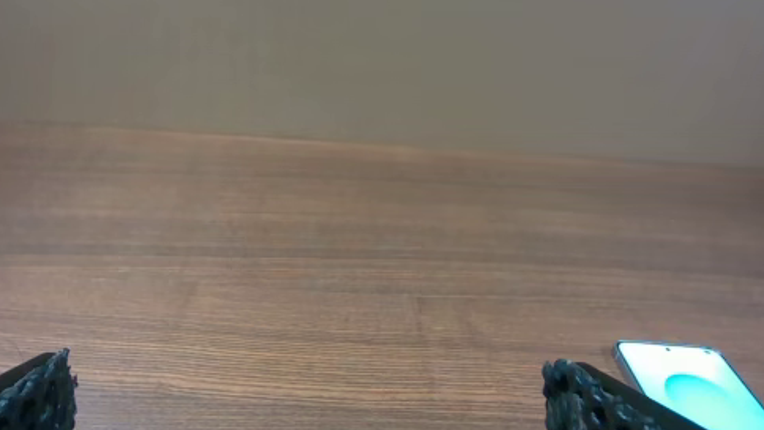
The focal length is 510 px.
forward distance from the fingertips along the gripper's pointing direction to the phone: 17.2 cm
